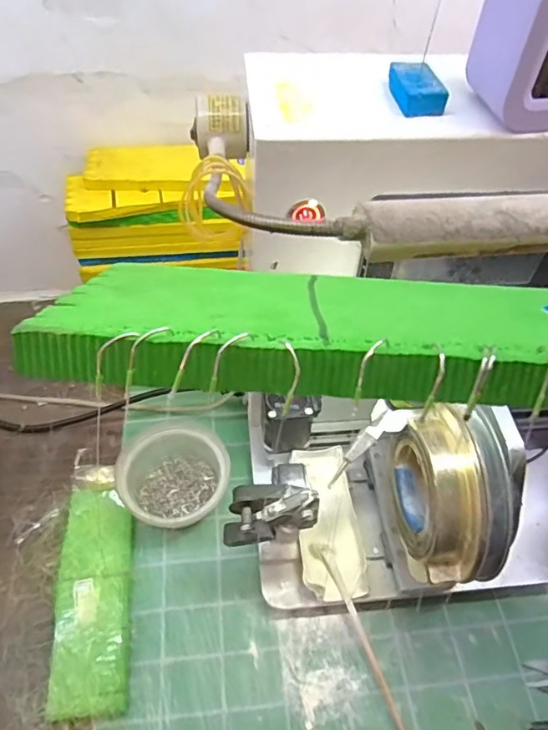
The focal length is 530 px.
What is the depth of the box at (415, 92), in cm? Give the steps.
Opposite edges: (389, 91), (448, 92)
Actual size ≈ 3.2 cm
Size in the image = sqrt((448 - 389)^2 + (92 - 91)^2) = 59 px
Distance from the camera = focal length * actual size / size in the image = 530 * 3.2 / 59 = 28.7 cm
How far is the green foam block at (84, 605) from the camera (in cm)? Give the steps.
Opposite edges: (104, 490), (85, 718)
Actual size ≈ 19.0 cm
Size in the image = sqrt((104 - 85)^2 + (718 - 490)^2) = 229 px
Distance from the camera = focal length * actual size / size in the image = 530 * 19.0 / 229 = 44.0 cm
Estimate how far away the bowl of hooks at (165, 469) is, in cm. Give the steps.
Opposite edges: (114, 475), (230, 475)
Actual size ≈ 10.8 cm
Size in the image = 230 - 114 = 116 px
Distance from the camera = focal length * actual size / size in the image = 530 * 10.8 / 116 = 49.3 cm
